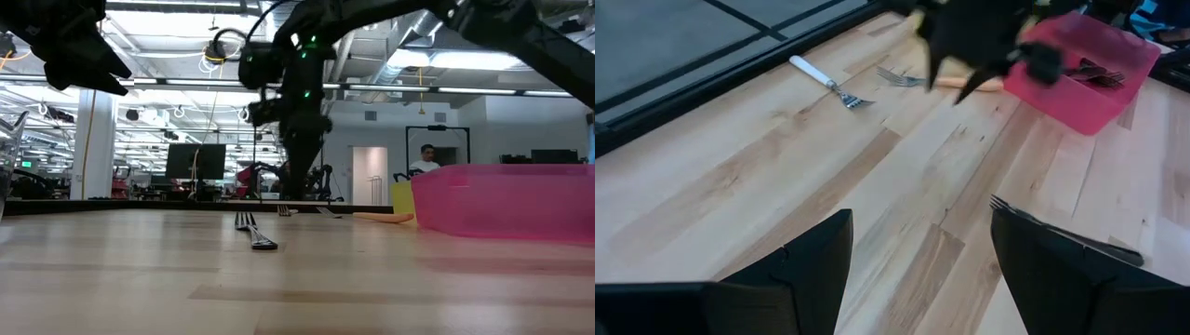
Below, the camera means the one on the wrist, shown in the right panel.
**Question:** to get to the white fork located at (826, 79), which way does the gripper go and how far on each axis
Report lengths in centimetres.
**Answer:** left by 11.2 centimetres, up by 3.0 centimetres, forward by 35.7 centimetres

